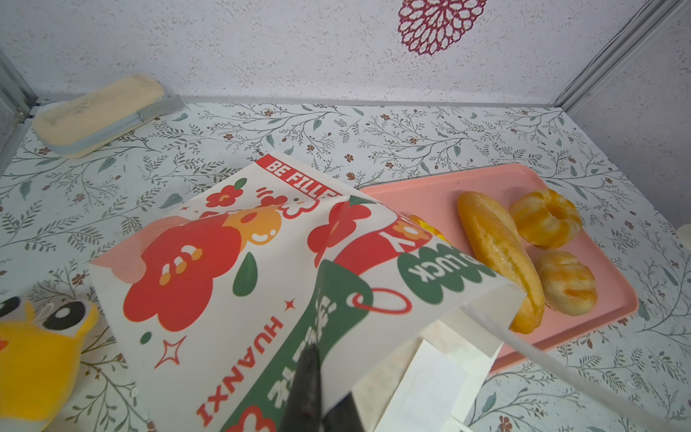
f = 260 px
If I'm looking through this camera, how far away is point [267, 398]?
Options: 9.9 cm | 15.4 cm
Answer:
9.9 cm
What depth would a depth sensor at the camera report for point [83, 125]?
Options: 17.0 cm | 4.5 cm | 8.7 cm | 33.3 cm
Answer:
33.3 cm
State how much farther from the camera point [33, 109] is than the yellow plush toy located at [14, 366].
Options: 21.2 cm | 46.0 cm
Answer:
21.2 cm
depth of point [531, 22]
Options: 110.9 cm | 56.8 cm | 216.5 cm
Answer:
56.8 cm
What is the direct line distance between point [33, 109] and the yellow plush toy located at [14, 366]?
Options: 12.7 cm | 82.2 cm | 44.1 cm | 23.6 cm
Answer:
44.1 cm
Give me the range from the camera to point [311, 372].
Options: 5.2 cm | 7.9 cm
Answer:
7.9 cm
